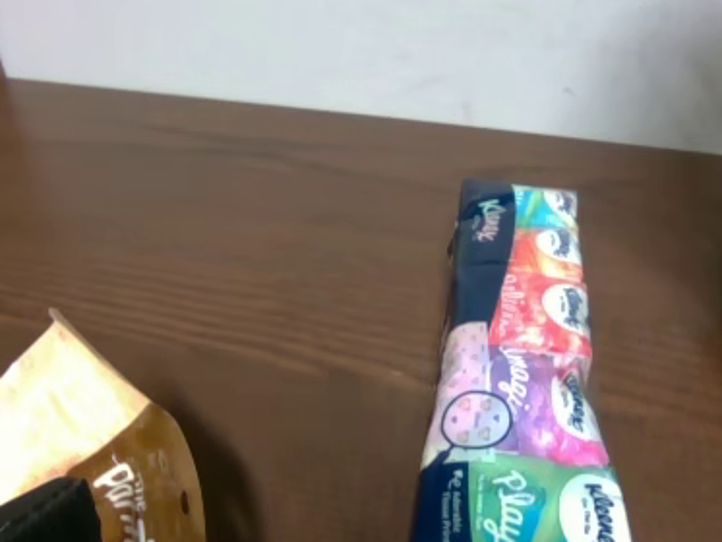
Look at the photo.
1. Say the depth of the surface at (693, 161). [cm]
That's 55.7 cm.
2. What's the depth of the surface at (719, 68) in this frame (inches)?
About 20.9 in from the camera.
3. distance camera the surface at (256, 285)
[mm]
Roughly 403 mm.
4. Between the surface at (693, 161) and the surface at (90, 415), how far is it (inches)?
21.6 in or so.
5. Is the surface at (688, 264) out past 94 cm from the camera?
nope
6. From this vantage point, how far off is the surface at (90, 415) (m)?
Roughly 0.195 m from the viewpoint.
